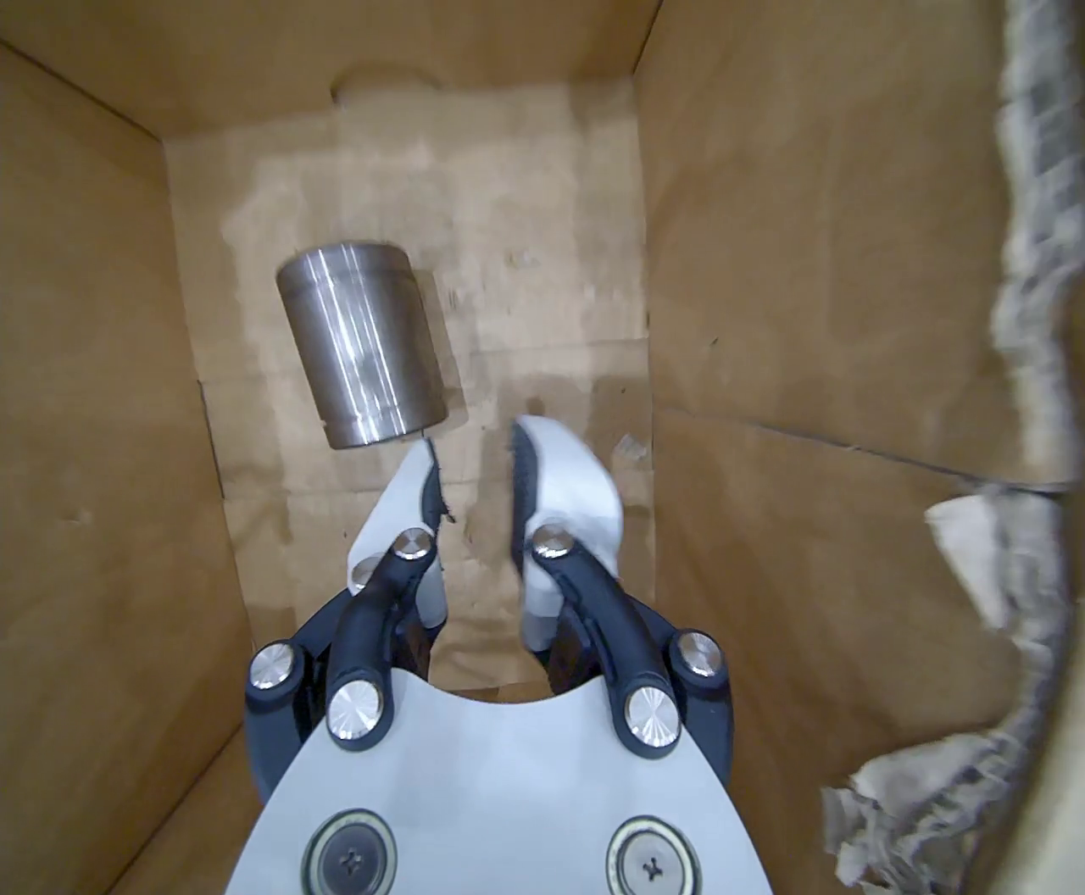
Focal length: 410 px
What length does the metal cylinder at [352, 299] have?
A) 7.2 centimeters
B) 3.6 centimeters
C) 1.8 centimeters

A

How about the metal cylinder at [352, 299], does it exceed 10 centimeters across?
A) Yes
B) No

B

